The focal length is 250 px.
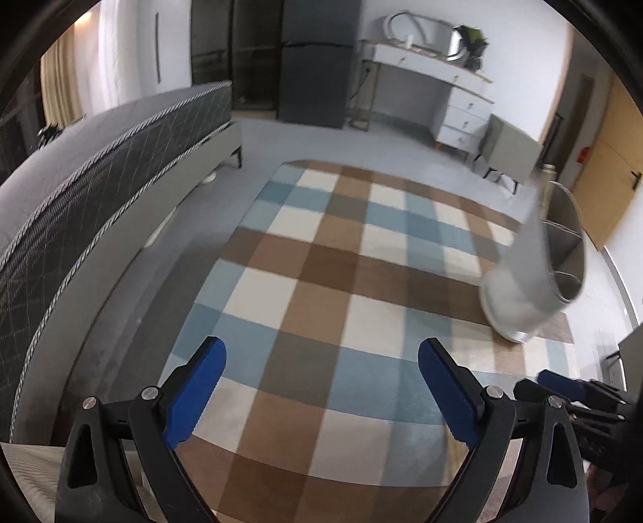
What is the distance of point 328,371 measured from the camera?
21.5 centimetres

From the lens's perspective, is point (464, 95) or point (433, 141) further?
point (433, 141)

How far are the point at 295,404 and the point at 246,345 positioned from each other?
7.3 cm

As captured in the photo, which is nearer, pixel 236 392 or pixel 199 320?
pixel 236 392

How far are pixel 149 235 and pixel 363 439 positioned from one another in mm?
728

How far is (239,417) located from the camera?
0.590 feet

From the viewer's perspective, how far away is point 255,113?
1.60m

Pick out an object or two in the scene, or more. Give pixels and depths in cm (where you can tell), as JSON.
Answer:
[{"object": "grey utensil holder", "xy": [530, 277], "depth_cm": 18.7}, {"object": "dark bed", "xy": [100, 169]}]

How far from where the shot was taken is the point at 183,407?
0.07 meters

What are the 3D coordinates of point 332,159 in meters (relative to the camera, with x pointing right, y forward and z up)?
(0.063, 1.224, 0.611)

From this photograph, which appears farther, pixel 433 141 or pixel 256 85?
pixel 433 141

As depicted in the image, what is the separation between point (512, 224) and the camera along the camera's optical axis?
421 mm

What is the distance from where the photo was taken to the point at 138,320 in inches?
22.04

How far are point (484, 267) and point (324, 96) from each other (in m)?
1.60

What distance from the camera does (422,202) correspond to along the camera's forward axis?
0.41m

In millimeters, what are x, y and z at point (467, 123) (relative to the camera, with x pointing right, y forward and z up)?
(1046, 1300, 1078)

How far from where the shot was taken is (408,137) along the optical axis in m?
1.65

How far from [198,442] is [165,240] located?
2.591 ft
